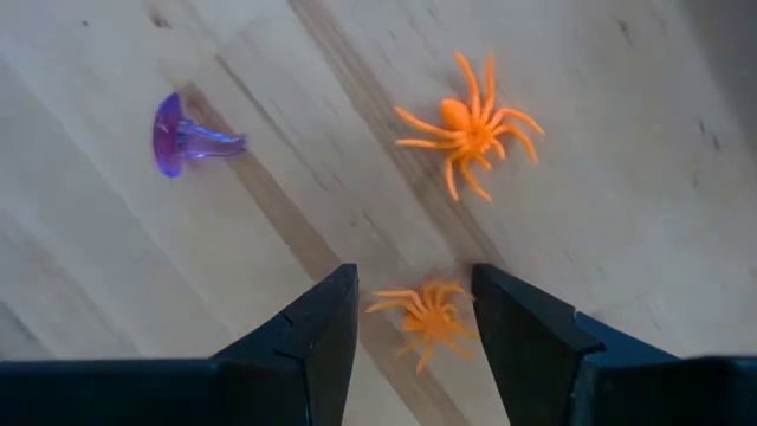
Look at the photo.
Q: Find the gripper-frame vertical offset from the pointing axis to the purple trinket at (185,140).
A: Up 3.6 cm
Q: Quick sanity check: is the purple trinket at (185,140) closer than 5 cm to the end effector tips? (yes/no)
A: No
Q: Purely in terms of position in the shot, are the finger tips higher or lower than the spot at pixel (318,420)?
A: Higher
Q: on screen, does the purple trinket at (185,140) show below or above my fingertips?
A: Above
